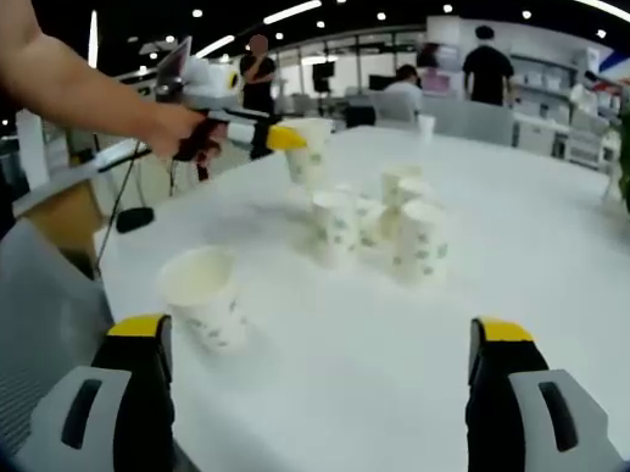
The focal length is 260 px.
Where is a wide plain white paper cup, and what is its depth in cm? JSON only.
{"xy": [334, 207], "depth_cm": 29.9}
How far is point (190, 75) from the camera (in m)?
0.283
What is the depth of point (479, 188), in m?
0.494
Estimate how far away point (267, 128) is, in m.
0.304
